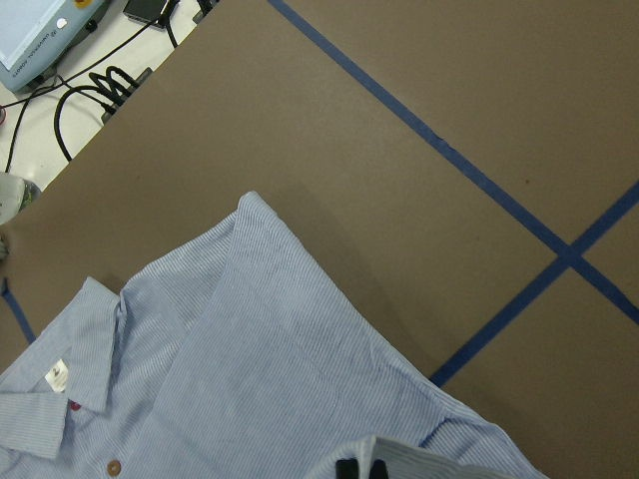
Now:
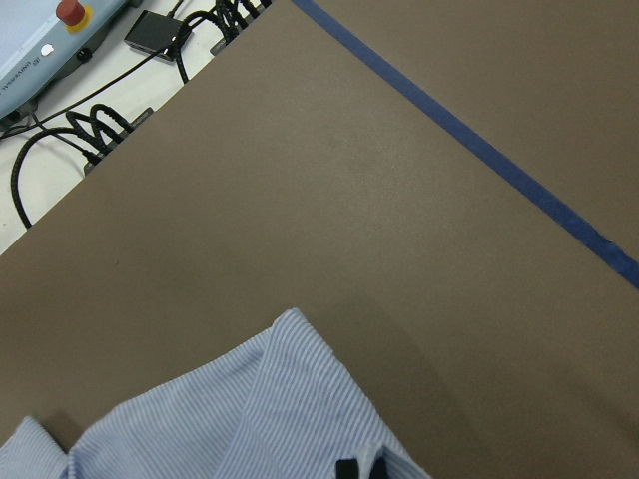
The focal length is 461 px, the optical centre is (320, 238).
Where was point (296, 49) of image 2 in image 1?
[252, 20]
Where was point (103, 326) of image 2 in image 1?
[133, 218]
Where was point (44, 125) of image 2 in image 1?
[69, 84]
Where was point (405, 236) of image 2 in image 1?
[324, 144]
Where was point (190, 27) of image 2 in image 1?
[175, 1]
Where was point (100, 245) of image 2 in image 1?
[125, 166]
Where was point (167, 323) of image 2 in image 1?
[175, 212]
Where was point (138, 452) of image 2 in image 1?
[163, 289]
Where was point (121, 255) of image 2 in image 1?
[140, 172]
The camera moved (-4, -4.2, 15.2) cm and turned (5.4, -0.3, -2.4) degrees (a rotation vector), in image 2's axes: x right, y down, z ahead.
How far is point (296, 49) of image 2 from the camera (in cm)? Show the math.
In image 1: (252, 20)
Lens distortion: small
Corrected for the turn = (252, 20) rotated by (-5.4, 0.3, 2.4) degrees = (265, 69)
Disparity in x = 265 − 296 = -31 px
Pixels from centre = 265 − 320 = -55 px
Depth = (focal length × move right − pixels from centre × move ahead) ÷ disparity = (461 × (-4) − (-55) × 15.2) ÷ (-31) = (-1844 − (-836)) ÷ (-31) = -1008 ÷ (-31) = 32.5 cm
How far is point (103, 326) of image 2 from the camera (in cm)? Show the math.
In image 1: (133, 218)
Lens distortion: small
Corrected for the turn = (133, 218) rotated by (-5.4, 0.3, 2.4) degrees = (136, 254)
Disparity in y = 254 − 326 = -72 px
Pixels from centre = 254 − 238 = 16 px
Depth = (focal length × move down − pixels from centre × move ahead) ÷ disparity = (461 × (-4.2) − 16 × 15.2) ÷ (-72) = (-1936.2 − 243.2) ÷ (-72) = -2179.4 ÷ (-72) = 30.3 cm
